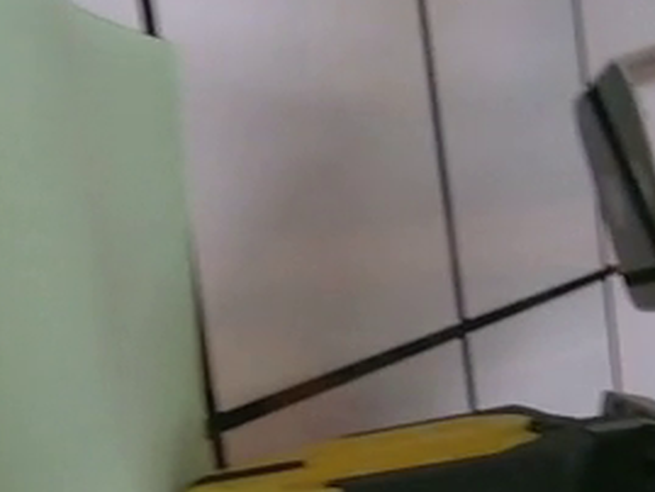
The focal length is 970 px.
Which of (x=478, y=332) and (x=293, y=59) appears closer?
(x=293, y=59)

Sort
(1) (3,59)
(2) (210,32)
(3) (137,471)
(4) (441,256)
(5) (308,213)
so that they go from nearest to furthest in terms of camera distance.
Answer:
(1) (3,59), (3) (137,471), (2) (210,32), (5) (308,213), (4) (441,256)

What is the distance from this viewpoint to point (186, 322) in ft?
0.589

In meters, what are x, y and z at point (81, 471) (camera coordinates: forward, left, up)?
(0.151, 0.040, -0.037)

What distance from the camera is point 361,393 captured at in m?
0.224

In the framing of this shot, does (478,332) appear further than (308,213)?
Yes

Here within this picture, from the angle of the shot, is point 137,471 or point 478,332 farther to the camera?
point 478,332

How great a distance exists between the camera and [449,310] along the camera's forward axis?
0.260 m

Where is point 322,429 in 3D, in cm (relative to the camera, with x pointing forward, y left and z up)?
(21.2, 0.1, -4.0)

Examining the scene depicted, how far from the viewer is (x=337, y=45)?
228mm

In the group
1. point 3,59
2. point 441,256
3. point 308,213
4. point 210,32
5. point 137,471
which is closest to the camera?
point 3,59

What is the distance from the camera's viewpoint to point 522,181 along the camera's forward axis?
30.0cm

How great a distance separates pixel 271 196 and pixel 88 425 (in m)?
0.069

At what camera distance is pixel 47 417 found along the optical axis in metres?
0.146

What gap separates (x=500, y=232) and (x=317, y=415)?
0.325 feet

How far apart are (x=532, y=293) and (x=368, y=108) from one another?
93 mm

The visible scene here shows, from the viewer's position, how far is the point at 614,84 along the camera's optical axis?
0.554 feet

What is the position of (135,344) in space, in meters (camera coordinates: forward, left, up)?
(0.168, 0.034, -0.017)

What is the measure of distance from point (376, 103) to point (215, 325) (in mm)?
79

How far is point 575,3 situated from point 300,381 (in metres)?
0.191

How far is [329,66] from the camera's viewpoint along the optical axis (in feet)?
0.738

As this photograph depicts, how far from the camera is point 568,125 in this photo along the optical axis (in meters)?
0.329

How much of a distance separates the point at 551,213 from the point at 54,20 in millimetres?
195
